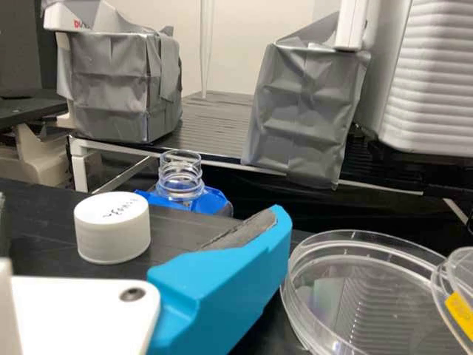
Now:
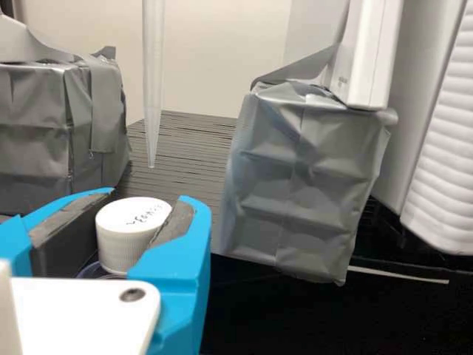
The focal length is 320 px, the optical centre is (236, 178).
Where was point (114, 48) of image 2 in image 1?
[172, 28]
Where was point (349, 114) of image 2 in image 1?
[337, 55]
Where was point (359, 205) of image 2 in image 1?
[346, 122]
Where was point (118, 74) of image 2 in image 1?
[177, 45]
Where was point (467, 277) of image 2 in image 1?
[437, 189]
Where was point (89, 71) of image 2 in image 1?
[159, 39]
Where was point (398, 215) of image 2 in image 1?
[378, 134]
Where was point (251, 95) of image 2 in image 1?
[271, 44]
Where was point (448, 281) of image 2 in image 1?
[422, 193]
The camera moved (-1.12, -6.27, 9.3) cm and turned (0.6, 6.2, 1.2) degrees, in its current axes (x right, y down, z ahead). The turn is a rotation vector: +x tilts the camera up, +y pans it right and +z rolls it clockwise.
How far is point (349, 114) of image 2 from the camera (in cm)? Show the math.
Match in image 1: (337, 55)
Lens distortion: small
Without the rotation = (337, 55) rotated by (-0.6, -6.2, -1.2) degrees = (297, 60)
Disparity in y = 60 - 114 = -54 px
Pixels from centre = 60 - 178 = -118 px
Depth = (focal length · move down - pixels from centre · move ahead) / disparity = (320 · (-6.27) - (-118) · 9.3) / (-54) = (-2006.4 - (-1097.4)) / (-54) = -909 / (-54) = 16.8 cm
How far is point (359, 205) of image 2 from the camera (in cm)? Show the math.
Match in image 1: (346, 122)
Lens distortion: small
Without the rotation = (346, 122) rotated by (-0.6, -6.2, -1.2) degrees = (307, 125)
Disparity in y = 125 - 205 = -80 px
Pixels from centre = 125 - 178 = -53 px
Depth = (focal length · move down - pixels from centre · move ahead) / disparity = (320 · (-6.27) - (-53) · 9.3) / (-80) = (-2006.4 - (-492.9)) / (-80) = -1513.5 / (-80) = 18.9 cm
